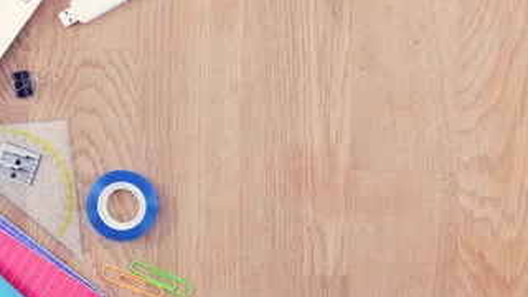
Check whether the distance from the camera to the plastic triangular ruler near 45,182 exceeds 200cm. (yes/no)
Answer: No.
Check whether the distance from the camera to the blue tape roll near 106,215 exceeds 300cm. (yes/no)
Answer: No.
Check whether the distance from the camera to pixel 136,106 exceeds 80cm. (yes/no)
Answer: Yes.
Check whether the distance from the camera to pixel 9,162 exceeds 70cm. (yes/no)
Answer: Yes.
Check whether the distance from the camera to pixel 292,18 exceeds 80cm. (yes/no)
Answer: Yes.
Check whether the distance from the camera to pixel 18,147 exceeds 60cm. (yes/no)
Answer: Yes.
